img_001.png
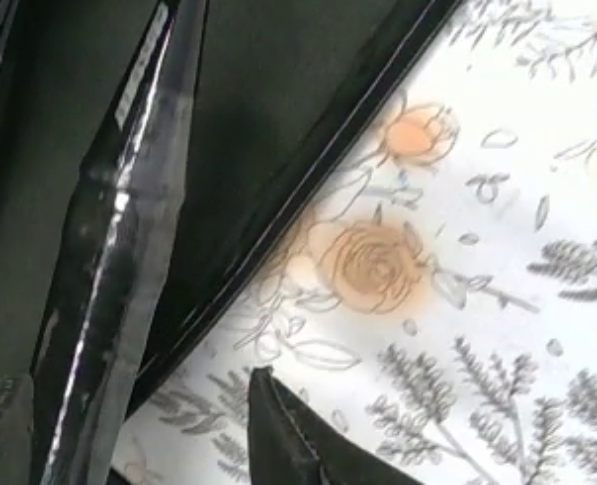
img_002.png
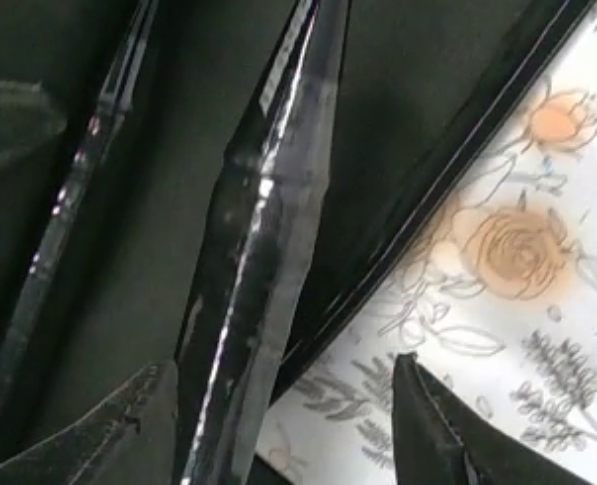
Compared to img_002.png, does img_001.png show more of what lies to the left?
No
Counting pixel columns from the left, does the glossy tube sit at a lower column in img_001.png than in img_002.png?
Yes
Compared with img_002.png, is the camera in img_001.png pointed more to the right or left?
Right
